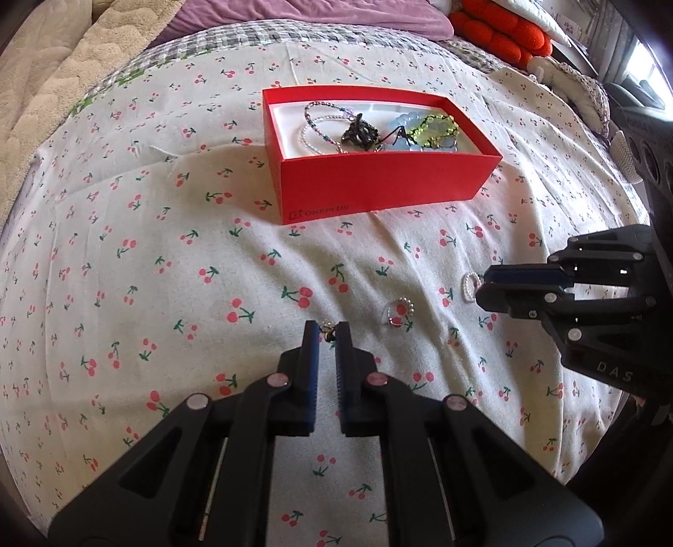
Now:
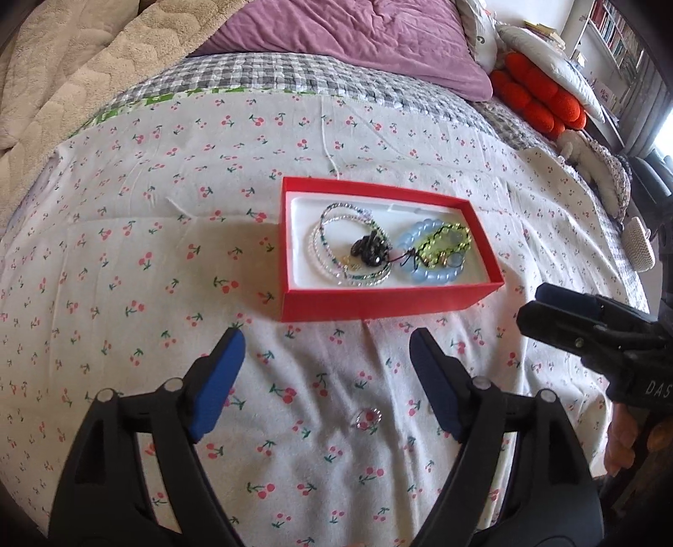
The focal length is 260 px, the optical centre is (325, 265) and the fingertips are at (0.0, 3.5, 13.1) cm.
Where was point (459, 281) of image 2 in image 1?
[459, 153]
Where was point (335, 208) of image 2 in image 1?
[317, 106]
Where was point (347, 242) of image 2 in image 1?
[335, 134]
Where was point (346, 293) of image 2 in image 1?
[344, 159]
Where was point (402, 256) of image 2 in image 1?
[393, 134]
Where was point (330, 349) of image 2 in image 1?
[341, 239]
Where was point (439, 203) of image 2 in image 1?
[419, 101]
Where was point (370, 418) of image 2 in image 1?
[402, 311]
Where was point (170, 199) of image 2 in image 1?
[155, 146]
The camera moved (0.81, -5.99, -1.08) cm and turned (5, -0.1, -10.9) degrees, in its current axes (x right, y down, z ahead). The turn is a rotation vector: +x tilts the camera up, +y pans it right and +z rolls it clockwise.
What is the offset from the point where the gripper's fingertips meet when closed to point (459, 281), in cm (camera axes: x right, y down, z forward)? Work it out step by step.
In image 1: (459, 153)
Lens distortion: too large to triangulate
Estimated depth ≈ 19.4 cm
Right of the camera ≈ 11.1 cm
Down from the camera ≈ 1.3 cm
Offset = (right, down, depth) − fingertips = (11.1, 1.3, 19.4) − (0.0, 3.5, 13.1) = (11.1, -2.2, 6.3) cm
Between the fingers? no
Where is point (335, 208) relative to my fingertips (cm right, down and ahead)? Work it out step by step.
In image 1: (317, 106)
Lens distortion: too large to triangulate
Estimated depth ≈ 20.0 cm
Right of the camera = (x − centre x) × depth / focal length = (335 − 325) × 20.0 / 260 = 0.8 cm
Down from the camera = (y − centre y) × depth / focal length = (208 − 265) × 20.0 / 260 = -4.4 cm
Offset = (right, down, depth) − fingertips = (0.8, -4.4, 20.0) − (0.0, 3.5, 13.1) = (0.8, -7.9, 6.9) cm
Between the fingers? no
